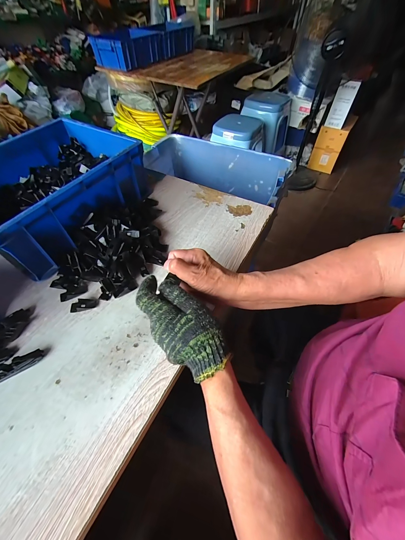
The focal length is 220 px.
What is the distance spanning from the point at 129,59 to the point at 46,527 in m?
1.737

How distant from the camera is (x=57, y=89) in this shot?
6.561 feet

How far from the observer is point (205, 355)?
10.88 inches

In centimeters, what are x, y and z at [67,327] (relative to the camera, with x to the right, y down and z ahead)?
(-21.9, 9.3, 36.6)

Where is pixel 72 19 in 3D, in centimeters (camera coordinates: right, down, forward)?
(-106.7, -205.4, 184.4)

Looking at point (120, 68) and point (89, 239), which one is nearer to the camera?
point (89, 239)

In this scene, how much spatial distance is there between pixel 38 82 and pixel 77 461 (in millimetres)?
2436

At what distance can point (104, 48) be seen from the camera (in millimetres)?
1196

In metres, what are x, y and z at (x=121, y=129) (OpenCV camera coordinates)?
(-0.646, -1.121, 1.791)

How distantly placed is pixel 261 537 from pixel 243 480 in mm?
41

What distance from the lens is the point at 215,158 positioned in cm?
88.4

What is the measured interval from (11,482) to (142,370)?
17.7 cm

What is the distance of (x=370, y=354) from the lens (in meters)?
0.265

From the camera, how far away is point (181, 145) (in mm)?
911

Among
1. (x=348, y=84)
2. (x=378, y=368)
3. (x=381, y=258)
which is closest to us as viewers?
(x=378, y=368)

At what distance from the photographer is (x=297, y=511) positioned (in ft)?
0.759

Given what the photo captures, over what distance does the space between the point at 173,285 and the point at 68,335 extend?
0.198 meters

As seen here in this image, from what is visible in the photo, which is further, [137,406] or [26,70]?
[26,70]

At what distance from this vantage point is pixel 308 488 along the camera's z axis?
298 mm

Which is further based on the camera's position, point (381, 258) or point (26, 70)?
point (26, 70)

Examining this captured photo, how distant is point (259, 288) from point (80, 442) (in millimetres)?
301

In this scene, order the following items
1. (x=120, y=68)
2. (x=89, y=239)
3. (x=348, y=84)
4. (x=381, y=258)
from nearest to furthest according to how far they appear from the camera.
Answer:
(x=381, y=258)
(x=89, y=239)
(x=120, y=68)
(x=348, y=84)

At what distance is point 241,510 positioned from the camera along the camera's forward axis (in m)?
0.229
